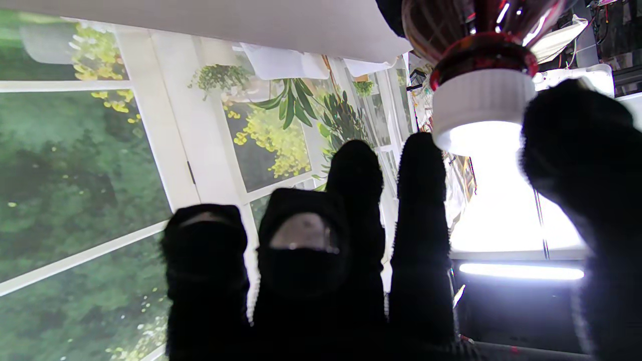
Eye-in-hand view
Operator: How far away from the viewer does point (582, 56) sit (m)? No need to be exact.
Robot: ~2.81 metres
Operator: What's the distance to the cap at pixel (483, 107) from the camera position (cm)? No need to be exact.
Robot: ~8 centimetres
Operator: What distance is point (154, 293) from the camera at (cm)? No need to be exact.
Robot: ~39 centimetres
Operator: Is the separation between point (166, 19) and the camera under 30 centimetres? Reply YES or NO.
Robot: NO
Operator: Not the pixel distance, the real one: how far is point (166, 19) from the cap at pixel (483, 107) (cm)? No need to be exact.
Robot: ~47 centimetres
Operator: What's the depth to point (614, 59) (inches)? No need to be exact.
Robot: ~109 inches
